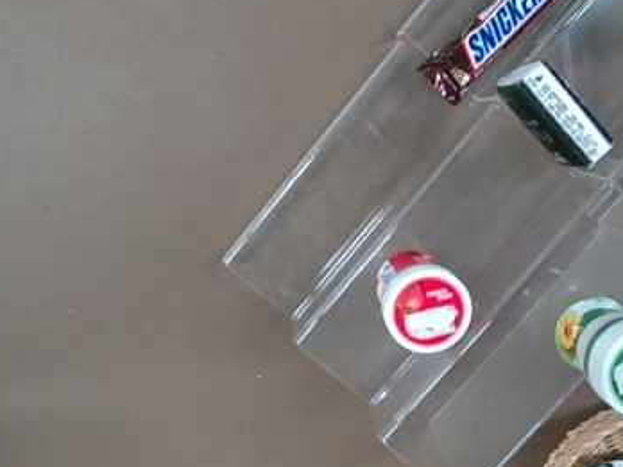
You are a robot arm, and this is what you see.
By my estimate, the surface at (43, 340) is 0.626 m from the camera.
In the real scene, the surface at (489, 86) and the surface at (389, 135) are separated by 0.090 m, point to point.
Seen from the camera, the surface at (489, 86) lies at a depth of 0.577 m.
Relative to the camera, the surface at (509, 15) sits at a depth of 0.499 m.
The Euclidean distance from the surface at (453, 147) to the surface at (586, 144) measures 0.169 m.
